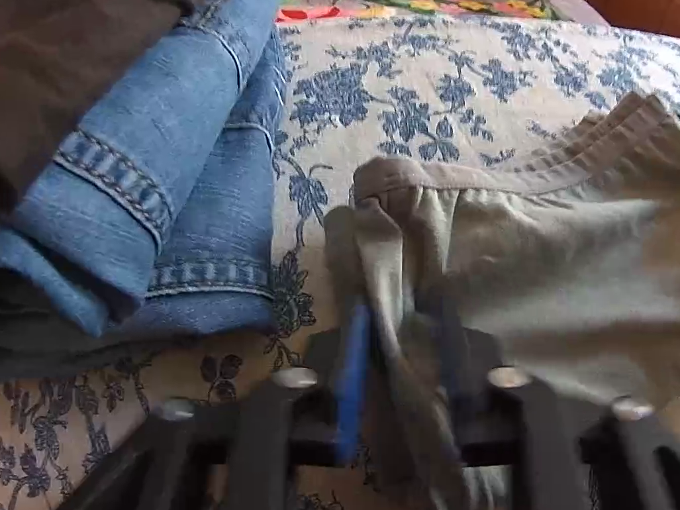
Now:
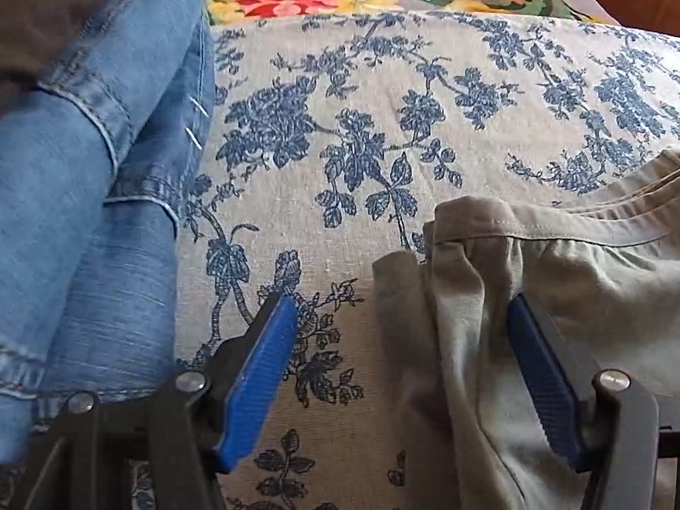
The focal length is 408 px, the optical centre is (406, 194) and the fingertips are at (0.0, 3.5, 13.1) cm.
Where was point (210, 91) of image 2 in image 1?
[283, 66]
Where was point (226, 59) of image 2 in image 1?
[286, 49]
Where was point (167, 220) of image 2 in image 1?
[267, 146]
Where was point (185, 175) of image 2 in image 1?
[275, 120]
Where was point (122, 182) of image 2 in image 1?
[233, 115]
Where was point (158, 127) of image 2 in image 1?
[256, 80]
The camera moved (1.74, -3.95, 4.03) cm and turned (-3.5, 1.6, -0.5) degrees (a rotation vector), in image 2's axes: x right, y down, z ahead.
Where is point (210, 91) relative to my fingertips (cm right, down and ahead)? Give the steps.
In image 1: (283, 66)
Lens distortion: too large to triangulate
Depth ≈ 17.5 cm
Right of the camera ≈ -9.4 cm
Down from the camera ≈ -4.9 cm
From the fingertips = (right, down, depth) - fingertips = (-9.4, -4.9, 17.5) - (0.0, 3.5, 13.1) = (-9.4, -8.4, 4.4) cm
Between the fingers? no
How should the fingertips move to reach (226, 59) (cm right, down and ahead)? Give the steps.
In image 1: (286, 49)
Lens distortion: too large to triangulate
Depth ≈ 22.4 cm
Right of the camera ≈ -11.1 cm
Down from the camera ≈ -8.3 cm
From the fingertips = (right, down, depth) - fingertips = (-11.1, -8.3, 22.4) - (0.0, 3.5, 13.1) = (-11.1, -11.8, 9.3) cm
Between the fingers? no
